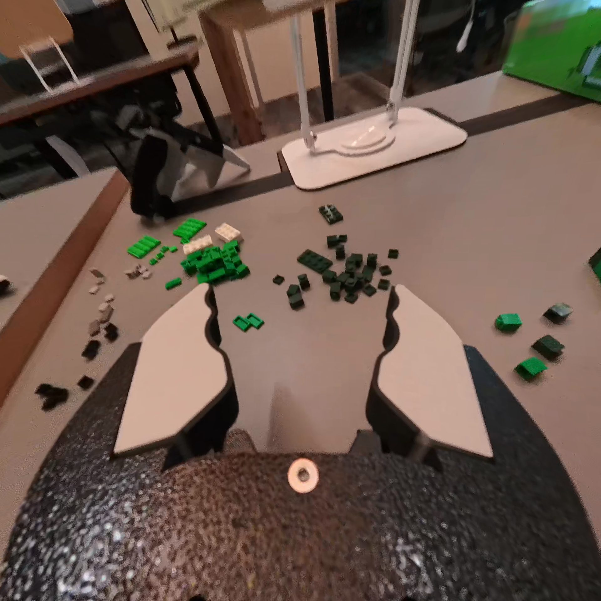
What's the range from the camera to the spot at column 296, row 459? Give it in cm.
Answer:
It's 5.2 centimetres away.
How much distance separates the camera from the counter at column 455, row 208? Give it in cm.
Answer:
Close to 24.5 centimetres.
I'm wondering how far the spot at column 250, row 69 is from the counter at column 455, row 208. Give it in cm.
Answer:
~362.5 centimetres
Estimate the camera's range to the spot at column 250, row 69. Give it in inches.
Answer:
Its depth is about 110.2 inches.
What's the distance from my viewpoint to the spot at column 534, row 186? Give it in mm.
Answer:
Approximately 242 millimetres.
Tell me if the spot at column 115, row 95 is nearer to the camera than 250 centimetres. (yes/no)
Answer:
yes
